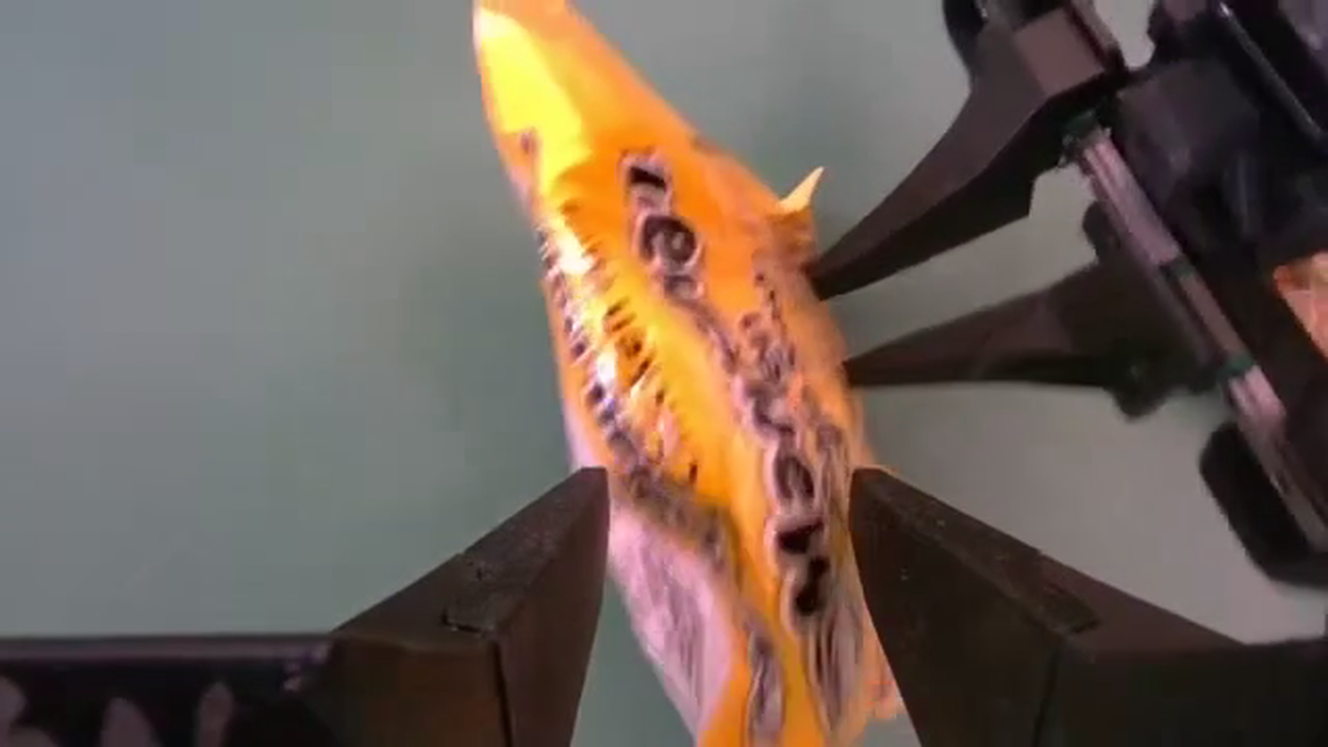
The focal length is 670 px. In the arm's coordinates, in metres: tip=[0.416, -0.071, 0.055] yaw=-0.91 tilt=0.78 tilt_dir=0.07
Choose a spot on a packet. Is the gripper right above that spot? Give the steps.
Packet: at (696, 395)
Spot straight below the gripper: (731, 497)
Gap right in the image ≈ -0.013 m
Gap up in the image ≈ 0.014 m
Image right, in the arm's axes = (cos(yaw), sin(yaw)) = (cos(-0.91), sin(-0.91)) = (0.614, -0.790)
Image up, in the arm's axes = (-sin(yaw), cos(yaw)) = (0.790, 0.614)
Move = gap right × image right + gap up × image up = -0.013 × (0.614, -0.790) + 0.014 × (0.790, 0.614) = (0.003, 0.019) m
Target = tip + move = (0.416, -0.071) + (0.003, 0.019) = (0.419, -0.052) m
Distance to move = √(0.003² + 0.019²) = 0.019 m
Lined up (within 0.02 m)? 0.019 < 0.02, so yes
